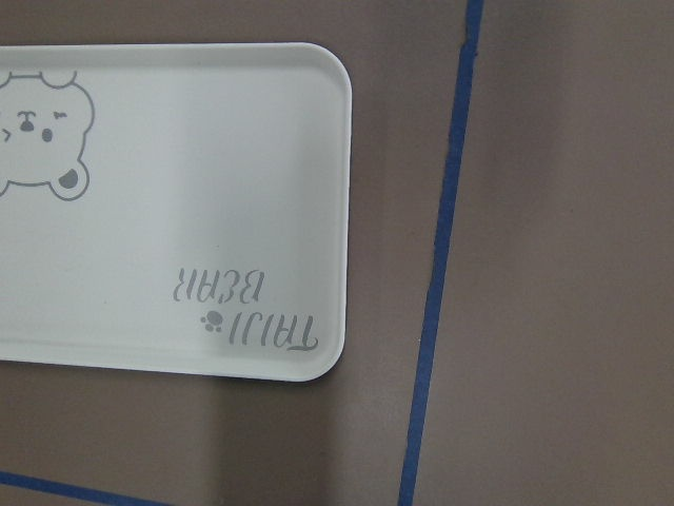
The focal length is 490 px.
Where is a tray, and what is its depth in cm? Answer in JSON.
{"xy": [174, 176], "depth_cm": 34.3}
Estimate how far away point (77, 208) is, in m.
0.352
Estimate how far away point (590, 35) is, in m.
0.307
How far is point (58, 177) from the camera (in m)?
0.351
